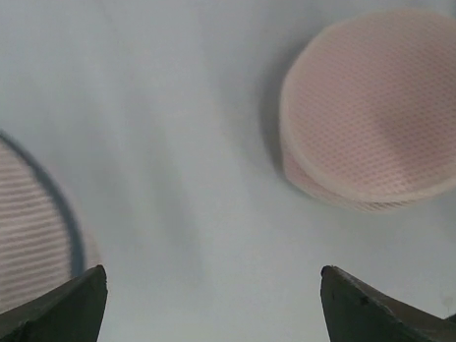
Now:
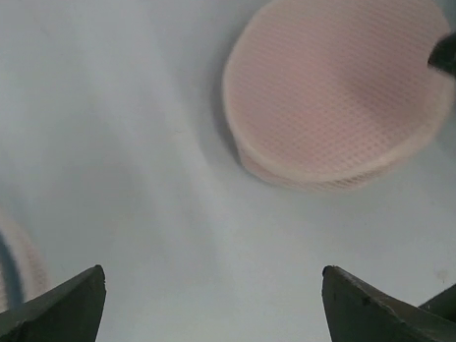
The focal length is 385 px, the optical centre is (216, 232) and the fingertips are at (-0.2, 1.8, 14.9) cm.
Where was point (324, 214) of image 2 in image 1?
[349, 232]
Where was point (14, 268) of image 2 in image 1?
[79, 244]
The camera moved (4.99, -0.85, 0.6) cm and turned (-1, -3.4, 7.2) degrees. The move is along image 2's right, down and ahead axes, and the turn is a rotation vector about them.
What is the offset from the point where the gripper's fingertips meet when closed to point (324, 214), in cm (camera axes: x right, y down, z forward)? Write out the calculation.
Same point in image 1: (349, 232)
Lens distortion: small
With the camera's turn undone = (349, 232) rotated by (1, 3.4, -7.2) degrees = (374, 207)
Parallax in x = 374 − 324 = 50 px
Pixels from centre = 374 − 216 = 158 px
Depth = (focal length × move right − pixels from centre × move ahead) / parallax = (385 × 4.99 − 158 × 0.6) / 50 = (1921.15 − 94.8) / 50 = 1826.35 / 50 = 36.5 cm
Right of the camera = (x − centre x) × depth / focal length = (324 − 216) × 36.5 / 385 = 10.2 cm
Down from the camera = (y − centre y) × depth / focal length = (214 − 232) × 36.5 / 385 = -1.7 cm
Offset = (right, down, depth) − fingertips = (10.2, -1.7, 36.5) − (-0.2, 1.8, 14.9) = (10.4, -3.5, 21.6) cm
Between the fingers? no
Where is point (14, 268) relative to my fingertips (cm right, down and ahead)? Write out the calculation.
Same point in image 1: (79, 244)
Lens distortion: small
With the camera's turn undone = (79, 244) rotated by (1, 3.4, -7.2) degrees = (106, 252)
Parallax in x = 106 − 14 = 92 px
Pixels from centre = 106 − 216 = -110 px
Depth = (focal length × move right − pixels from centre × move ahead) / parallax = (385 × 4.99 − (-110) × 0.6) / 92 = (1921.15 − (-66)) / 92 = 1987.15 / 92 = 21.6 cm
Right of the camera ≈ -11.5 cm
Down from the camera ≈ 2.1 cm
Offset = (right, down, depth) − fingertips = (-11.5, 2.1, 21.6) − (-0.2, 1.8, 14.9) = (-11.3, 0.3, 6.7) cm
Between the fingers? no
